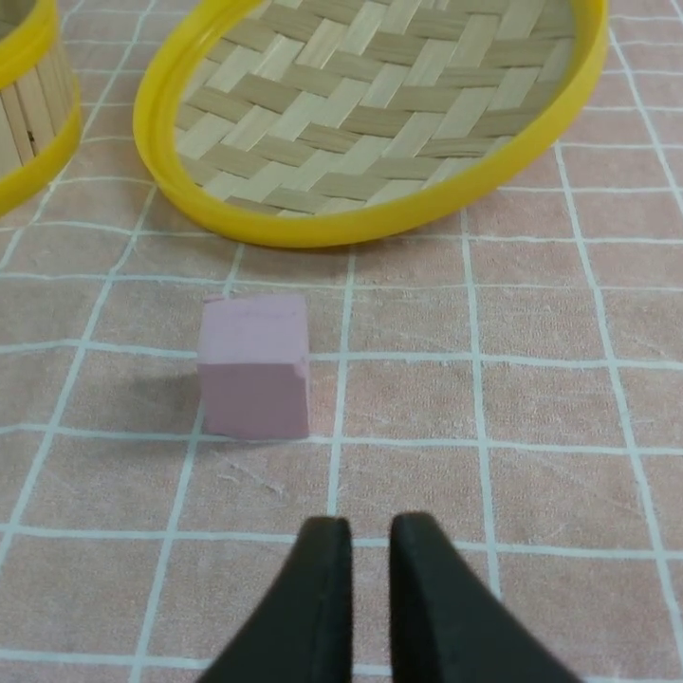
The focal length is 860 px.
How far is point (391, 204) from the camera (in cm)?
34.3
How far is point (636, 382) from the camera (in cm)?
30.5
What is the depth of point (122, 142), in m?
0.441
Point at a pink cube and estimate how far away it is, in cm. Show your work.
Location: (255, 365)
Edges: (251, 296), (255, 439)
Apparent size = √((255 − 251)² + (439 − 296)²) = 143 px
True size ≈ 4.8 cm
Distance = focal length × true size / apparent size = 860 × 4.8 / 143 = 28.9 cm
